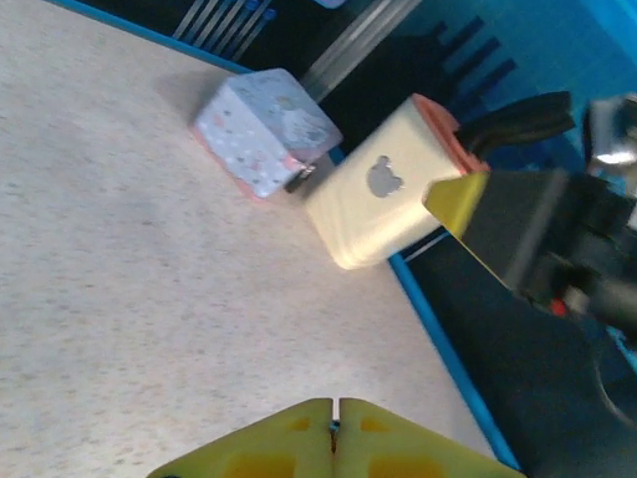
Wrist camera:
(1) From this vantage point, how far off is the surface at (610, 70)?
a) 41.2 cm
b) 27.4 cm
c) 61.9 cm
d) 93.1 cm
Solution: c
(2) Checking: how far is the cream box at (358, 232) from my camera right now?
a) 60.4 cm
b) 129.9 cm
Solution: a
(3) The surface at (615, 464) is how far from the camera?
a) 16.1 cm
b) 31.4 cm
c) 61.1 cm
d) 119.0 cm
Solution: c
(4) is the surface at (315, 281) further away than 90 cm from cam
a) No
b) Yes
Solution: a
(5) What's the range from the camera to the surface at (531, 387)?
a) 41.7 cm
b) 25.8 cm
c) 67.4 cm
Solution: c
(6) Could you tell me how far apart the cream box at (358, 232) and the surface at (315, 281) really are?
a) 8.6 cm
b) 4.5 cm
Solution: a
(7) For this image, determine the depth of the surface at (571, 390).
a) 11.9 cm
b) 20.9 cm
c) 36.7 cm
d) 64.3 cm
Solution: d
